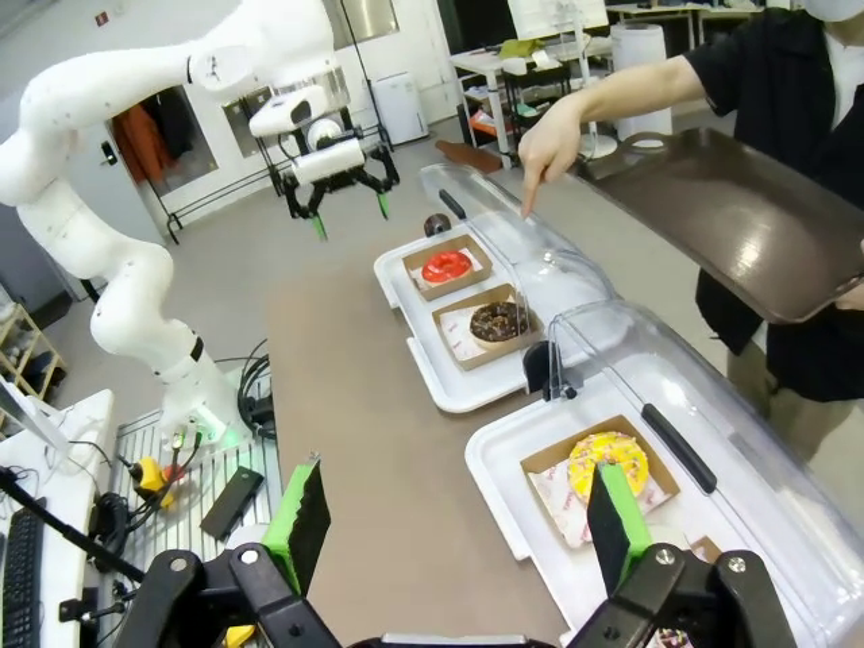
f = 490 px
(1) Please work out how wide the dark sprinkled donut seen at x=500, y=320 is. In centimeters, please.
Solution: 8.8 centimeters.
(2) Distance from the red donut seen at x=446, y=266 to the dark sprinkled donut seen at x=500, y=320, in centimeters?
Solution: 17.4 centimeters.
